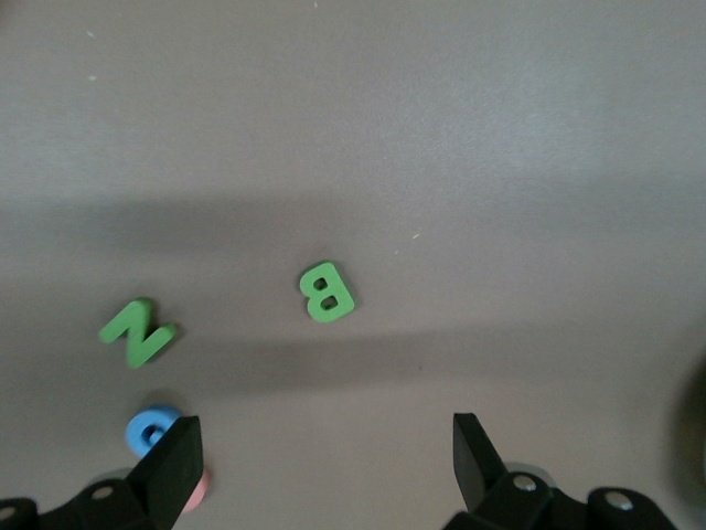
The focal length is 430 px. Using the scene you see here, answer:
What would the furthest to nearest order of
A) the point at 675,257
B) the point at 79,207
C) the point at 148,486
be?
1. the point at 675,257
2. the point at 79,207
3. the point at 148,486

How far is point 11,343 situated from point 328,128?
0.218 meters

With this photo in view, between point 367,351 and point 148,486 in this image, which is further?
point 367,351

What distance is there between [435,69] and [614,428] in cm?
24.6

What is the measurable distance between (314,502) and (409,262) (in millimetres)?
166

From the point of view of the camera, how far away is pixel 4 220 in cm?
22.9

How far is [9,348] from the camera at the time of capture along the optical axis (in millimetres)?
244

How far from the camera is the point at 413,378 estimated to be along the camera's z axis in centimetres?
25.7

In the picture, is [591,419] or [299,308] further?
[591,419]

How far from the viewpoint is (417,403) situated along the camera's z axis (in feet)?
0.854

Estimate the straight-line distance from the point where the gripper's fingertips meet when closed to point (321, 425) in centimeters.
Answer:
10.4

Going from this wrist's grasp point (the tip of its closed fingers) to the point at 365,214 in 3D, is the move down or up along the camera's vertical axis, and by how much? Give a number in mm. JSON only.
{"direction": "up", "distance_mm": 88}

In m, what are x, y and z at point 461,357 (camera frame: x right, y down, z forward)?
(0.063, 0.054, 0.256)

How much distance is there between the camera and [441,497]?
274mm

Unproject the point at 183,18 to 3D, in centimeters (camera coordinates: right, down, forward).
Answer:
(-8.7, -12.5, 21.3)

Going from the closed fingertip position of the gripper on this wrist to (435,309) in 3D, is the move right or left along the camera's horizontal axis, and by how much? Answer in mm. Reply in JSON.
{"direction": "right", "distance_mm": 57}

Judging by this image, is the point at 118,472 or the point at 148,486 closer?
the point at 148,486

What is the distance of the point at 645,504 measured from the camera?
9.4 centimetres

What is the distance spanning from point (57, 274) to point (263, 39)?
6.71 inches

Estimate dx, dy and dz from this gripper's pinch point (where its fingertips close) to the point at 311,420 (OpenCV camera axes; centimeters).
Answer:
(-1.6, 3.4, 9.6)

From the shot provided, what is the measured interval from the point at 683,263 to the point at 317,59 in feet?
0.790

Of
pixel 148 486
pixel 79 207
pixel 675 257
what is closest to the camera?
pixel 148 486

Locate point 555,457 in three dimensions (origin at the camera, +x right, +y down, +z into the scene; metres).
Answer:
(0.129, 0.123, 0.272)

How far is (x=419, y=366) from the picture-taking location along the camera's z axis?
0.839 ft

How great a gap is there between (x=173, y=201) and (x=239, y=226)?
0.038 metres

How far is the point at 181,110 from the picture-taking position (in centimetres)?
22.2

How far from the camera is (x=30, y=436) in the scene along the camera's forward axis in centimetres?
25.5
